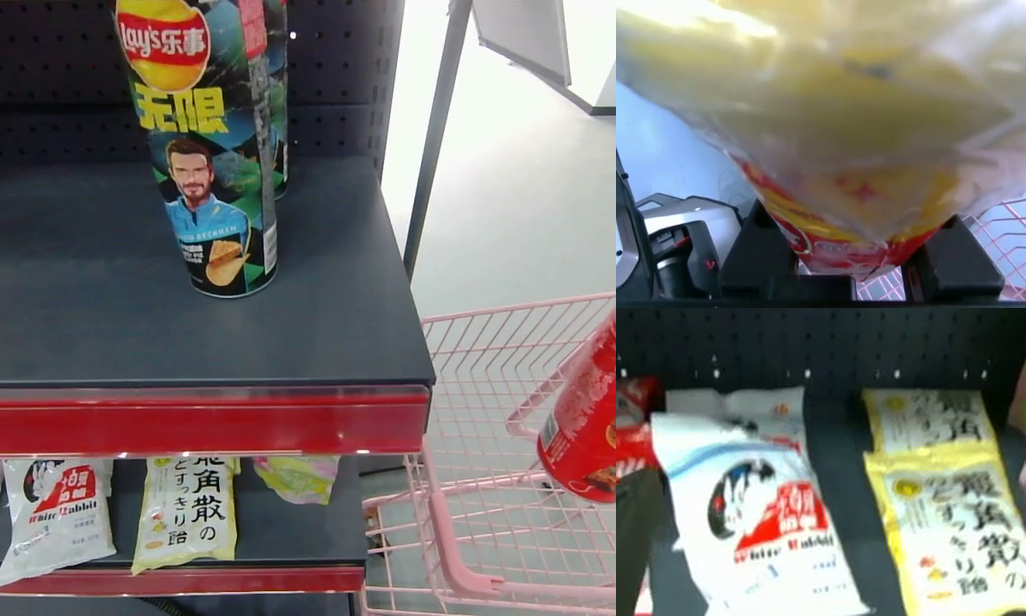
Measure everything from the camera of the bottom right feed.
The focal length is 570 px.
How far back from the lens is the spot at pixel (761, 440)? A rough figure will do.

48 cm

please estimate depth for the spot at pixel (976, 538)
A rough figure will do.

48 cm

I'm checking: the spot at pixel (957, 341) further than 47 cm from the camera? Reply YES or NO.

YES

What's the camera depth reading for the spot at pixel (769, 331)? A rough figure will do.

57 cm

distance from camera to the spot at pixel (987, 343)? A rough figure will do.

59 cm

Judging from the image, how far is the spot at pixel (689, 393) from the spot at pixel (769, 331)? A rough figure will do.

10 cm

